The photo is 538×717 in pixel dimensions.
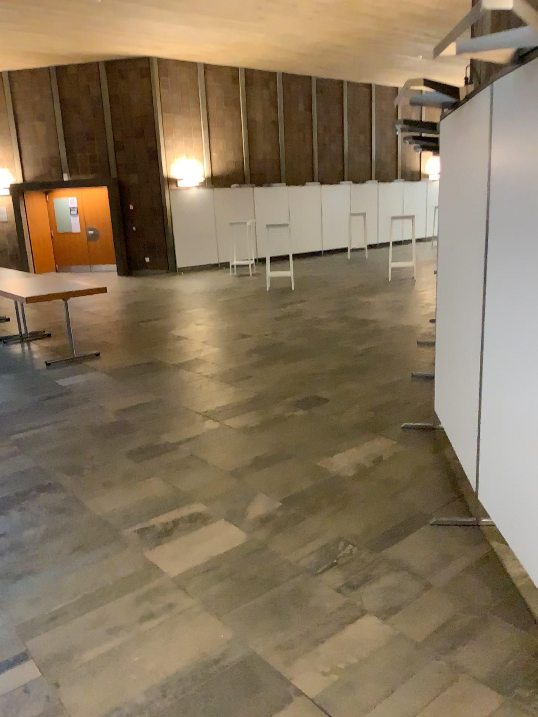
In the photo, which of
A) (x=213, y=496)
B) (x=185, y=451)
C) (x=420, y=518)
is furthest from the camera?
(x=185, y=451)

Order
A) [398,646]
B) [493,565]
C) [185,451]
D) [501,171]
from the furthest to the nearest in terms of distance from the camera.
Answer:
[185,451] > [493,565] > [501,171] > [398,646]

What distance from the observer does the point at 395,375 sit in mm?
4930

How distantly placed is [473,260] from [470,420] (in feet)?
2.62

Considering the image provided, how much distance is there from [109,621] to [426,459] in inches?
80.3

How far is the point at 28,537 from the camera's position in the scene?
2.86m

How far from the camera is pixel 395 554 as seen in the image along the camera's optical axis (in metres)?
2.59

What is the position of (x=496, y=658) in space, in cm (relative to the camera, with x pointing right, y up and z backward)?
(76, -103, -199)

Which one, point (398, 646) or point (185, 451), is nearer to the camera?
point (398, 646)

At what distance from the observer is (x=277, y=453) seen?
368 cm

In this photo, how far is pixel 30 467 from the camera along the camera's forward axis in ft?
12.1

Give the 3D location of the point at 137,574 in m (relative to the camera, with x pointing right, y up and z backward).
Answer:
(-0.56, -0.95, -2.54)

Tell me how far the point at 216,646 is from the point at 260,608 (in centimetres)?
26

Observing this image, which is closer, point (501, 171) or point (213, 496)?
point (501, 171)

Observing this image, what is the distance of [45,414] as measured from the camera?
465 cm

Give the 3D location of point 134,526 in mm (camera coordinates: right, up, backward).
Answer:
(-655, -866, -2926)

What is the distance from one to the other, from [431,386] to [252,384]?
1.44 metres

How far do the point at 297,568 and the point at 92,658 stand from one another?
0.88 metres

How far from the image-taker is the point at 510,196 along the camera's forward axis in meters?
2.21

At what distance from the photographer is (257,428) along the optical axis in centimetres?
408

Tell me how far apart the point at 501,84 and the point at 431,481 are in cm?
201

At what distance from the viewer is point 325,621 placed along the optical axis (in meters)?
2.21
